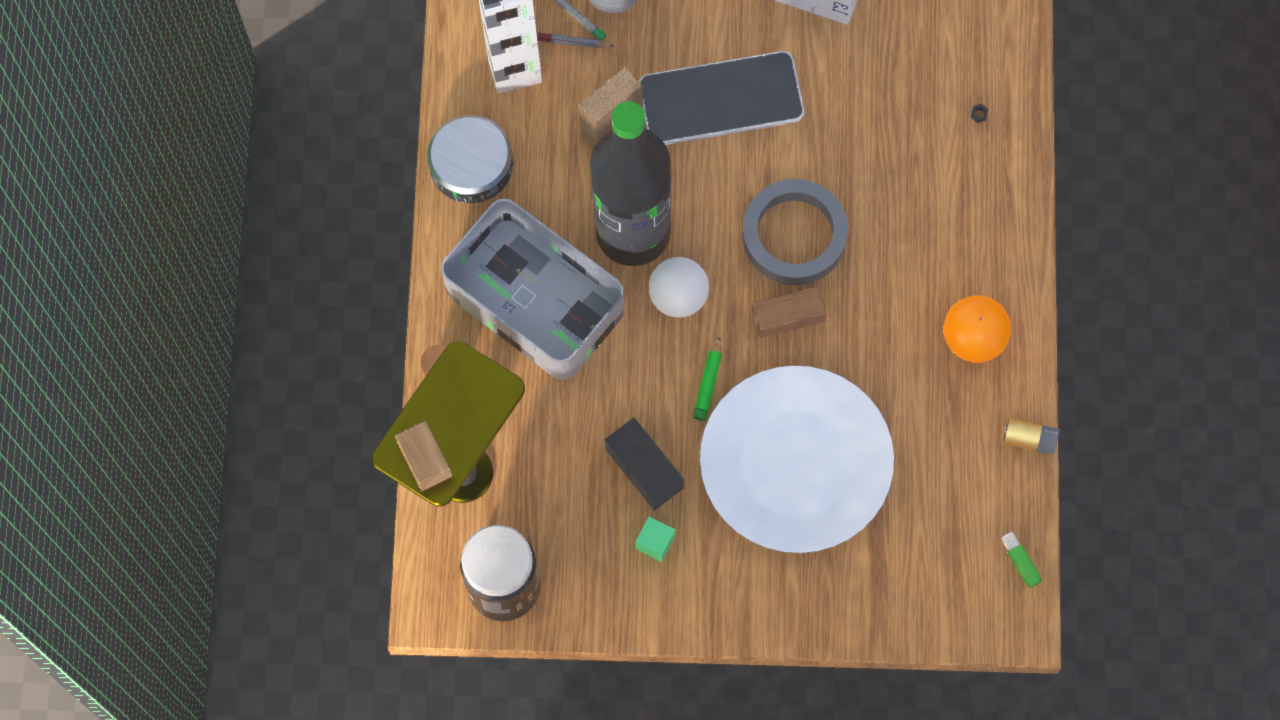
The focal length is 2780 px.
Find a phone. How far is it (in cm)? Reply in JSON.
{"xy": [722, 98], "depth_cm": 283.0}
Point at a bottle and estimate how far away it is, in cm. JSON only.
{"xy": [631, 189], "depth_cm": 259.7}
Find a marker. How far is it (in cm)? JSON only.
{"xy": [708, 382], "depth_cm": 273.4}
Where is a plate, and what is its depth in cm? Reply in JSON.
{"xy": [797, 459], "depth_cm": 272.0}
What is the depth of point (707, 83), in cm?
283.5
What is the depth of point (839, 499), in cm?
270.7
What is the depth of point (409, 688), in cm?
359.9
